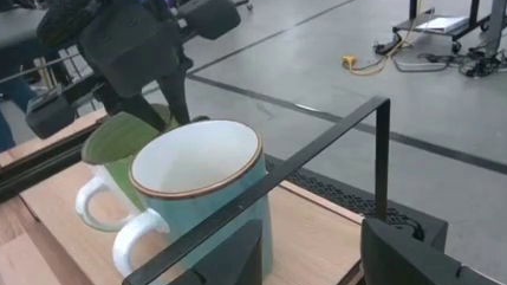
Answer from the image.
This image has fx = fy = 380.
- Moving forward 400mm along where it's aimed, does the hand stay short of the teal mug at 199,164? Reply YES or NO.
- NO
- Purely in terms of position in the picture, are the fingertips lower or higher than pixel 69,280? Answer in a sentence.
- In the picture, the fingertips appear higher than pixel 69,280.
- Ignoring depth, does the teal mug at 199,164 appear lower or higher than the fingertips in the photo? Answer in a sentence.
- In the photo, the teal mug at 199,164 appears higher than the fingertips.
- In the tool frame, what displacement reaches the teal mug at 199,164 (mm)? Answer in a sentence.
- Go 68mm to the left, 41mm down and 167mm forward.
